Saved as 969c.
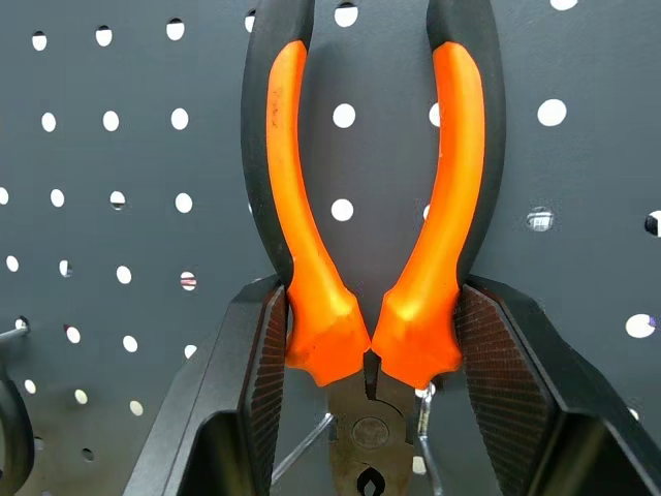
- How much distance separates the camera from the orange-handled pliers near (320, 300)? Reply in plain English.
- I'd estimate 3.5 in.
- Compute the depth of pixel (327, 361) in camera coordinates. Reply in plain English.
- Estimated at 3.7 in.
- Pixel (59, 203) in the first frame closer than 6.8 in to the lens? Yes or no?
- yes
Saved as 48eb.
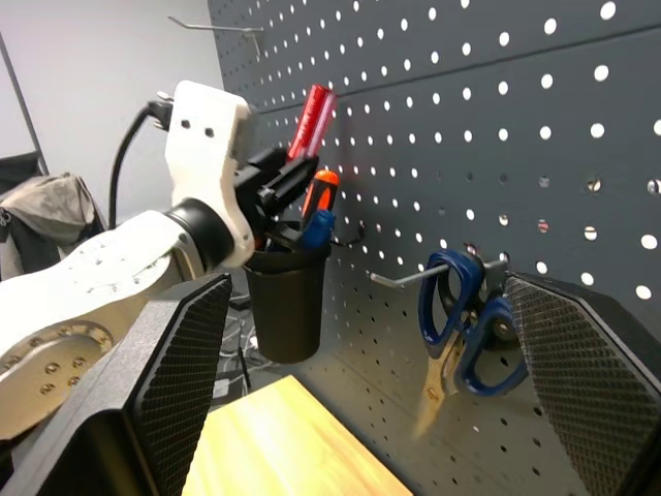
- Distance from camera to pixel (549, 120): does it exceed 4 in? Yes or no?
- yes
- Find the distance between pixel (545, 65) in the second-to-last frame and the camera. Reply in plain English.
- 3.6 in, roughly.
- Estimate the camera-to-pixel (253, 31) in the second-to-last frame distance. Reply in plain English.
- That's 3.3 in.
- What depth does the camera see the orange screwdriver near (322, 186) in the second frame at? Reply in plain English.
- It's 12.6 in away.
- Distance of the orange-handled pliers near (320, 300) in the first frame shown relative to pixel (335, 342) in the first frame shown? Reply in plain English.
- About 0.4 in apart.
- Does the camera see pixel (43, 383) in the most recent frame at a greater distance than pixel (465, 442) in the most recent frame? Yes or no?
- no
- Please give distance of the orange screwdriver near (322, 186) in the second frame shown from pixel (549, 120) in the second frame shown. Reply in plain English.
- 6.6 in
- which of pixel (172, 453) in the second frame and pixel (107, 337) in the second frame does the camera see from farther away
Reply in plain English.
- Looks like pixel (107, 337) in the second frame.
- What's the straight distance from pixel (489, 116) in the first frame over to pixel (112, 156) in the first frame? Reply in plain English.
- Roughly 4.4 in.
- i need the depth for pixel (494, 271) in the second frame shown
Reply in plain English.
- Somewhere near 9.2 in.
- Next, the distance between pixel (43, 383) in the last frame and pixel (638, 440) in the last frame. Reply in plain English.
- Around 8.4 in, point to point.
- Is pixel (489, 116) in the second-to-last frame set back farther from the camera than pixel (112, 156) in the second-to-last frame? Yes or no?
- no
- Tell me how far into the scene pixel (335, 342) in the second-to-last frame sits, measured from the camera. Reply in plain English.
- Pixel (335, 342) in the second-to-last frame sits about 3.6 in away.
